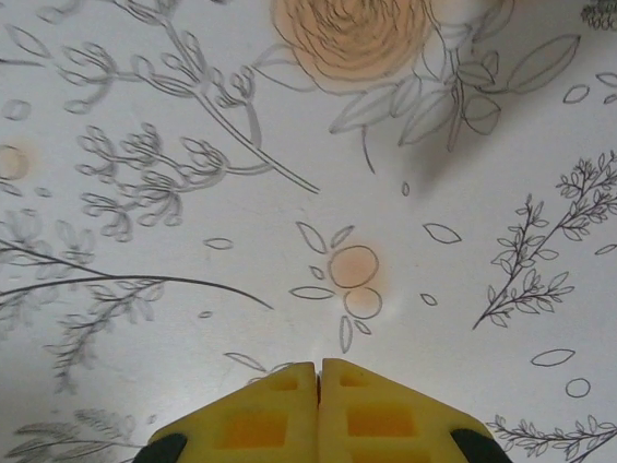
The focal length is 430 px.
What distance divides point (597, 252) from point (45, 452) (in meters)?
0.161

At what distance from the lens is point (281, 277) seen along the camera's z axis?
112 millimetres

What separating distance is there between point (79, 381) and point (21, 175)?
0.058 metres

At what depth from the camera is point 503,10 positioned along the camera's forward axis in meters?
0.101

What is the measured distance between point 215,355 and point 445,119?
0.086 metres

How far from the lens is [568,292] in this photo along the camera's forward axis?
0.110 metres

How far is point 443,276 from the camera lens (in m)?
0.111

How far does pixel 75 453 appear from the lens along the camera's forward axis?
0.121 metres

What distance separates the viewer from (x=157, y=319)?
0.377 ft

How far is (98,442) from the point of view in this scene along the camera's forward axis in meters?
0.120

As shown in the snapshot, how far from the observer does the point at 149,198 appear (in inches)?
4.35

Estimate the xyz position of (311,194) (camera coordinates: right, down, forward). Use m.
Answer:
(0.001, -0.009, 0.109)

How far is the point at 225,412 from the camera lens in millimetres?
71

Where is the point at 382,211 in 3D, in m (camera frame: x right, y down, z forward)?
(0.019, -0.005, 0.109)

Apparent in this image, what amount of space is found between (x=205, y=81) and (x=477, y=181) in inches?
2.88

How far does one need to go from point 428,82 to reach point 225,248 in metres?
0.066

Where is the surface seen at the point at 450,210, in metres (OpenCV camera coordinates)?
(0.036, -0.005, 0.108)
